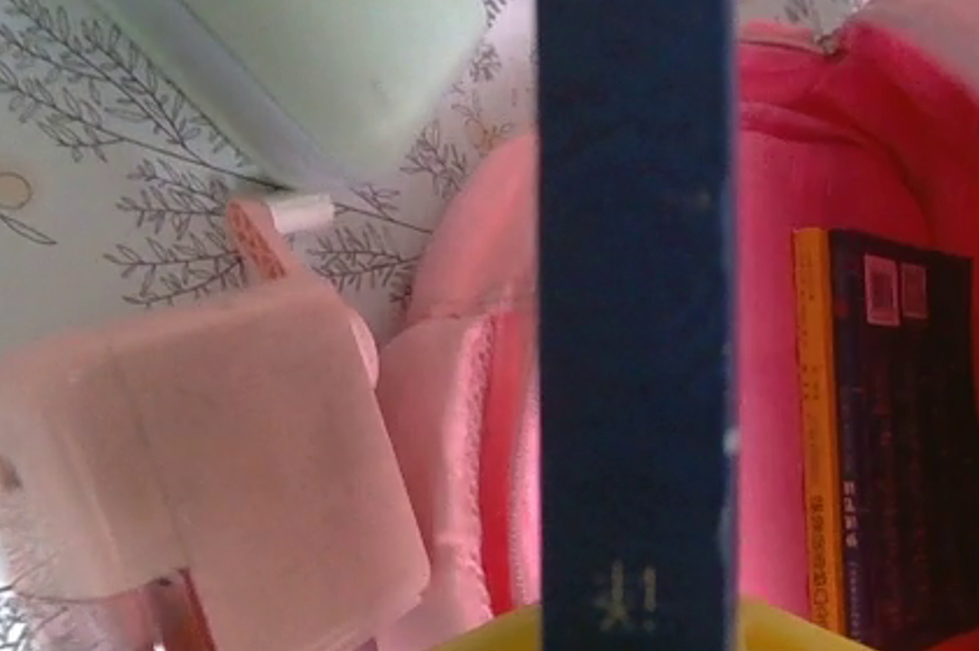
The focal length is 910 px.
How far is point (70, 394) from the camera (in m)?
0.150
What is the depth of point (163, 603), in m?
0.157
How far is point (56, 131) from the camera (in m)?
0.204
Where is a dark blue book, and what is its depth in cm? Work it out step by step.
Location: (631, 215)
Opposite edges: (540, 307), (733, 306)
Size in pixels = √((733 - 540)² + (307 - 306)²) = 193 px
Physical size ≈ 1.0 cm
Distance = focal length · physical size / size in pixels = 910 · 1.0 / 193 = 4.7 cm
